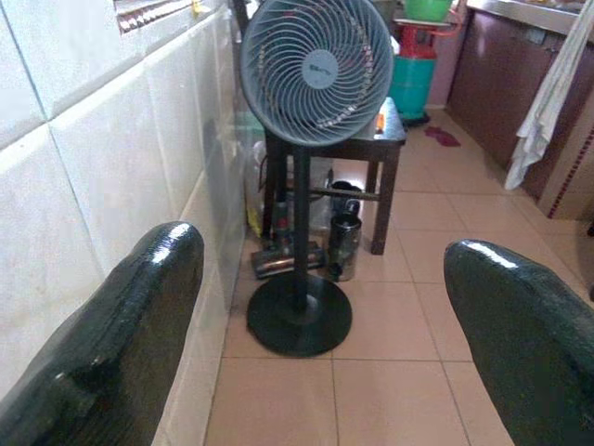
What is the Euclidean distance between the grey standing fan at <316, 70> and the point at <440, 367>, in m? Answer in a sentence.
In the real scene, the grey standing fan at <316, 70> and the point at <440, 367> are separated by 0.754m, point to point.
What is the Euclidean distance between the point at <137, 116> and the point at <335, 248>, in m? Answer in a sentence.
In the real scene, the point at <137, 116> and the point at <335, 248> are separated by 0.747m, point to point.
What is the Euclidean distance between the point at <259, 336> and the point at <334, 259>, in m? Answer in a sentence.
In the real scene, the point at <259, 336> and the point at <334, 259> are separated by 0.302m, point to point.
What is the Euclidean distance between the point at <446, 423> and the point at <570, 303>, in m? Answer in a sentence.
In the real scene, the point at <446, 423> and the point at <570, 303> are separated by 0.925m, point to point.
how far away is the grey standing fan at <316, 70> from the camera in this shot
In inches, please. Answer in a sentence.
Measured from the camera, the grey standing fan at <316, 70> is 23.5in away.
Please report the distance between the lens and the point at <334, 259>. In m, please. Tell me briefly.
The point at <334, 259> lies at roughly 1.089m from the camera.
